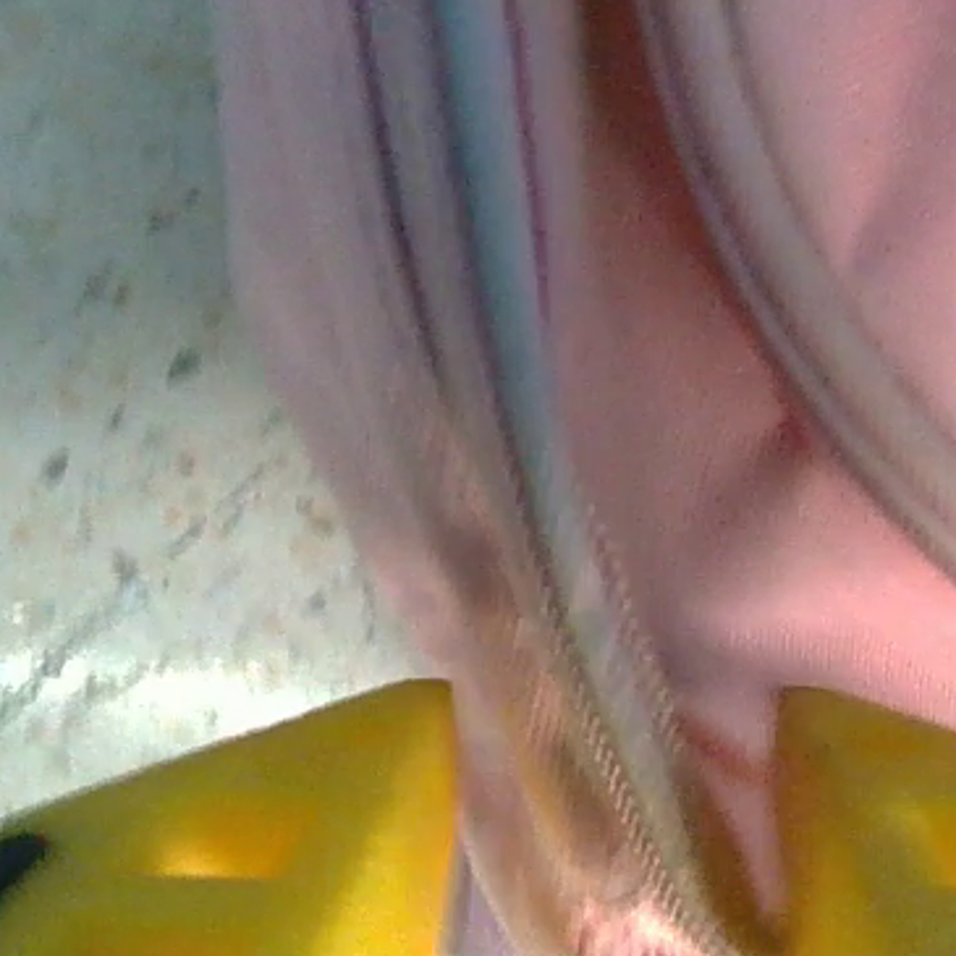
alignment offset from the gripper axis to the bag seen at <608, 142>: left by 0.0 in, then up by 1.6 in
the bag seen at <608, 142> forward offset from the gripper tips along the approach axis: 2.2 in
